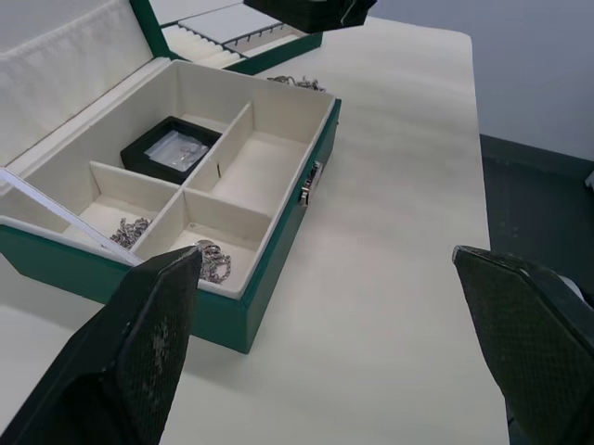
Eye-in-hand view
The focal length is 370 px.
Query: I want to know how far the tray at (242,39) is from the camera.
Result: 51.4 centimeters, roughly.
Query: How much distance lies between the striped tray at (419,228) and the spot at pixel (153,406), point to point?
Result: I can't spot any striped tray.
